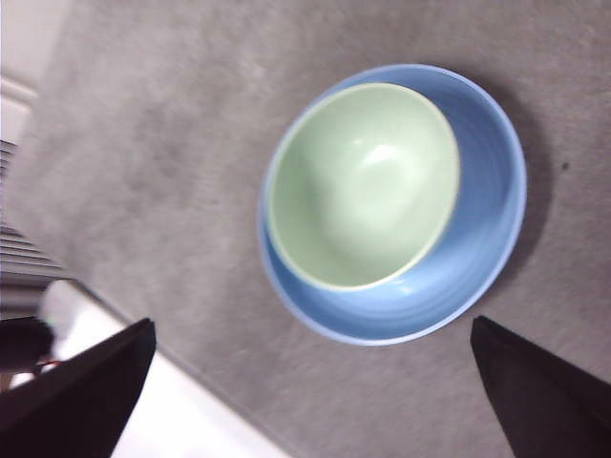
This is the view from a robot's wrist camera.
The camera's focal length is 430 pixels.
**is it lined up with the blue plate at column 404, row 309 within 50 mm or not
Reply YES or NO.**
NO.

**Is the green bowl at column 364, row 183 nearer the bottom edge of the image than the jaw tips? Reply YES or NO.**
NO.

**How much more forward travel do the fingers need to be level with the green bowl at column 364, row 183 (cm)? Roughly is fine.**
About 22 cm along the axis.

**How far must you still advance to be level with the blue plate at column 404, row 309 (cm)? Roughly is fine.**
15 cm in the pointing direction.

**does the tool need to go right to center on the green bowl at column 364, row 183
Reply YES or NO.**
YES.

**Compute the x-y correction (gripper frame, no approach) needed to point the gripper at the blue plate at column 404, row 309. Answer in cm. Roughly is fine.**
Move 6 cm to the right and 9 cm down.

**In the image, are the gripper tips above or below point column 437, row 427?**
The gripper tips appear above point column 437, row 427 in the image.

